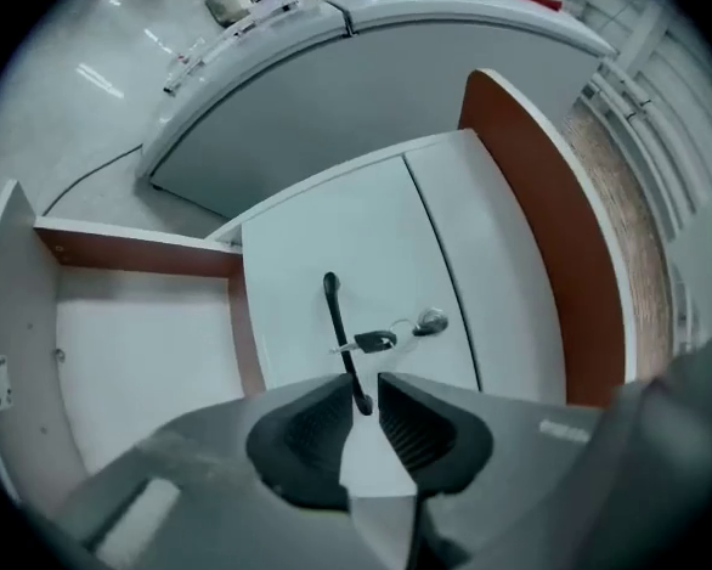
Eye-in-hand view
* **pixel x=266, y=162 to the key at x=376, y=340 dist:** 594 mm
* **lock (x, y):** x=430, y=323
